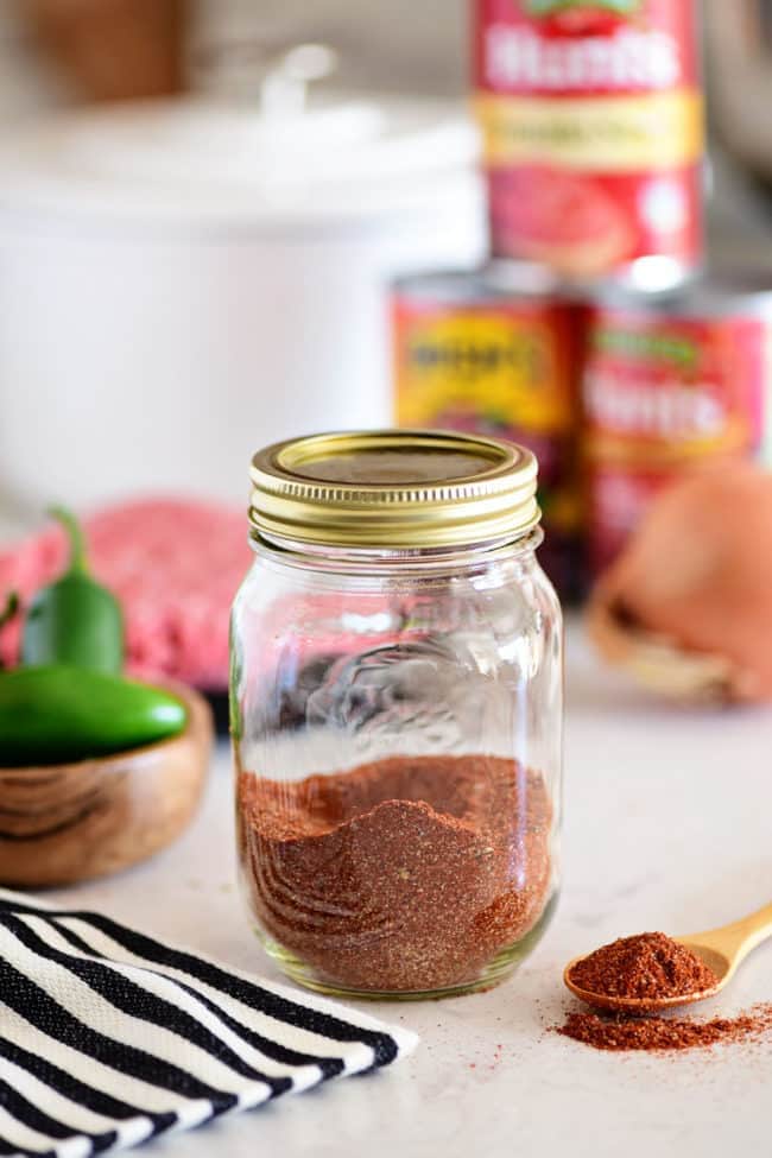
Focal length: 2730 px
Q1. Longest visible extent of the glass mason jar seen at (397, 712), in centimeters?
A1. My estimate is 14.2 centimeters.

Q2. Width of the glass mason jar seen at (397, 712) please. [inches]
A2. That'd be about 3.2 inches.

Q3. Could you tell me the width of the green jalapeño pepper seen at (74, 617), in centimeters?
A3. roughly 2.8 centimeters

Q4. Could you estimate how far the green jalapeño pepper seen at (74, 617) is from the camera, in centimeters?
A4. I'd say 79.0 centimeters.

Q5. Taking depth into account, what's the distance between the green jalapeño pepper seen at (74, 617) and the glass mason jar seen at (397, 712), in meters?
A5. I get 0.116 meters.

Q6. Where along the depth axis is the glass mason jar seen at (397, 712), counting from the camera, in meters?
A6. It's about 0.725 meters away.

